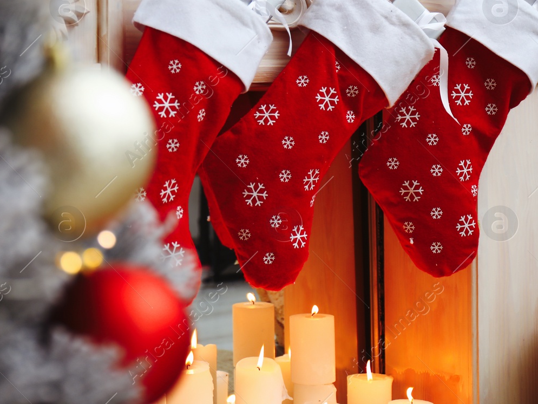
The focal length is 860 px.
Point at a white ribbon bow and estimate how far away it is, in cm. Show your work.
Pixel: (433, 33)
Edge pixels: (427, 10), (456, 122)
Apparent span = sqrt((456 - 427)^2 + (122 - 10)^2) = 116 px
Actual span ≈ 12.8 cm
Depth = focal length * actual span / apparent span = 860 * 12.8 / 116 = 94.9 cm
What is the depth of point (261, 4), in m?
0.879
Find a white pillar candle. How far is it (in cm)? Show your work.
Pixel: (313, 349)
Edge pixels: (312, 307), (314, 385)
Apparent span = sqrt((314 - 312)^2 + (385 - 307)^2) = 78 px
Actual span ≈ 9.7 cm
Depth = focal length * actual span / apparent span = 860 * 9.7 / 78 = 106.9 cm
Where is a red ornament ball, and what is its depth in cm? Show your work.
Pixel: (131, 323)
Edge pixels: (77, 275), (183, 369)
Apparent span = sqrt((183 - 77)^2 + (369 - 275)^2) = 142 px
Actual span ≈ 8.6 cm
Depth = focal length * actual span / apparent span = 860 * 8.6 / 142 = 52.1 cm
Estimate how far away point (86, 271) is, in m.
0.516
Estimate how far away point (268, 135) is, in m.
0.888
